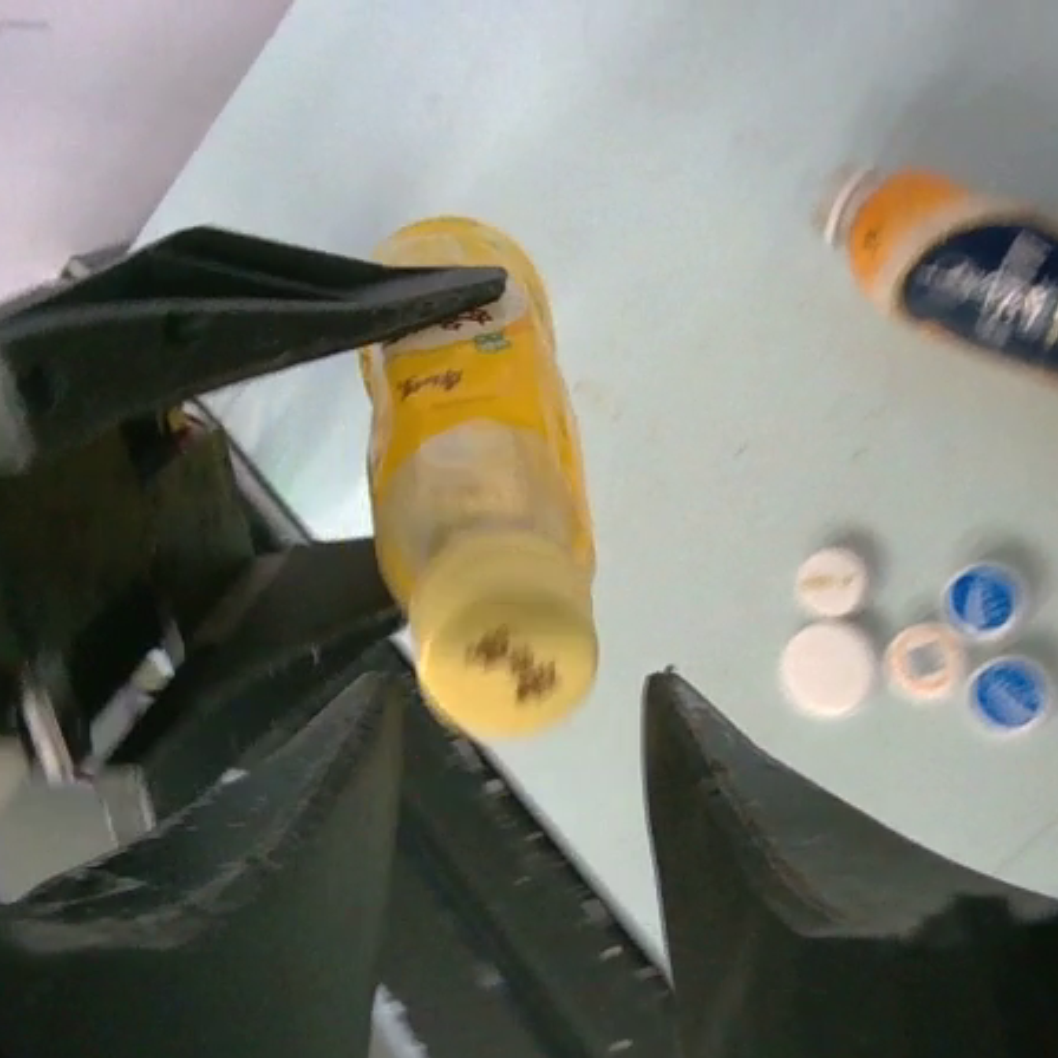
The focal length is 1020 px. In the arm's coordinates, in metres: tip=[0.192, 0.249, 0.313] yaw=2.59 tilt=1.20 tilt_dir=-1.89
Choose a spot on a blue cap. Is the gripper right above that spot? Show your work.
Blue cap: at (1011, 683)
Going straight down, the gripper lands at: (568, 700)
Error right in the picture ≈ 0.039 m
Error up in the picture ≈ 0.031 m
Picture right, in the arm's axes = (cos(yaw), sin(yaw)) = (cos(2.59), sin(2.59)) = (-0.852, 0.524)
Picture up, in the arm's axes = (-sin(yaw), cos(yaw)) = (-0.524, -0.852)
Move = error right * picture right + error up * picture up = 0.039 * (-0.852, 0.524) + 0.031 * (-0.524, -0.852) = (-0.049, -0.006) m
Goal = tip + move = (0.192, 0.249) + (-0.049, -0.006) = (0.143, 0.243) m
Distance to move = sqrt((-0.049)^2 + (-0.006)^2) = 0.049 m
Lined up (within 0.02 m)? 0.049 >= 0.02, so no
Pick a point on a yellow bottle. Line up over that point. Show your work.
Yellow bottle: at (475, 466)
Going straight down, the gripper lands at: (568, 700)
Error right in the picture ≈ -0.019 m
Error up in the picture ≈ 0.044 m
Picture right, in the arm's axes = (cos(yaw), sin(yaw)) = (cos(2.59), sin(2.59)) = (-0.852, 0.524)
Picture up, in the arm's axes = (-sin(yaw), cos(yaw)) = (-0.524, -0.852)
Move = error right * picture right + error up * picture up = -0.019 * (-0.852, 0.524) + 0.044 * (-0.524, -0.852) = (-0.007, -0.047) m
Goal = tip + move = (0.192, 0.249) + (-0.007, -0.047) = (0.185, 0.202) m
Distance to move = sqrt((-0.007)^2 + (-0.047)^2) = 0.048 m
Already lined up (within 0.02 m)? 0.048 >= 0.02, so no
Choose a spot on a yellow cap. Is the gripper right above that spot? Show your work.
Yellow cap: at (504, 631)
Going straight down, the gripper lands at: (568, 700)
Error right in the picture ≈ -0.006 m
Error up in the picture ≈ 0.010 m
Picture right, in the arm's axes = (cos(yaw), sin(yaw)) = (cos(2.59), sin(2.59)) = (-0.852, 0.524)
Picture up, in the arm's axes = (-sin(yaw), cos(yaw)) = (-0.524, -0.852)
Move = error right * picture right + error up * picture up = -0.006 * (-0.852, 0.524) + 0.010 * (-0.524, -0.852) = (0.000, -0.012) m
Goal = tip + move = (0.192, 0.249) + (0.000, -0.012) = (0.192, 0.237) m
Distance to move = sqrt(0.000^2 + (-0.012)^2) = 0.012 m
Lined up (within 0.02 m)? 0.012 < 0.02, so yes
